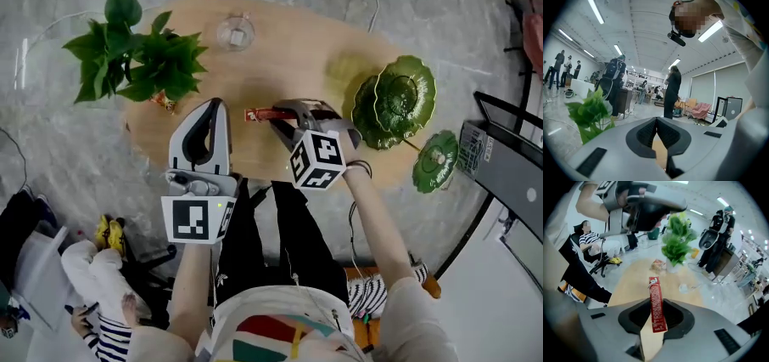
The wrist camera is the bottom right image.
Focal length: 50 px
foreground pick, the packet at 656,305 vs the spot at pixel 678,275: the packet at 656,305
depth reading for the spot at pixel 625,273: 33 cm
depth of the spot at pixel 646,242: 230 cm
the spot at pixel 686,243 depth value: 22 cm
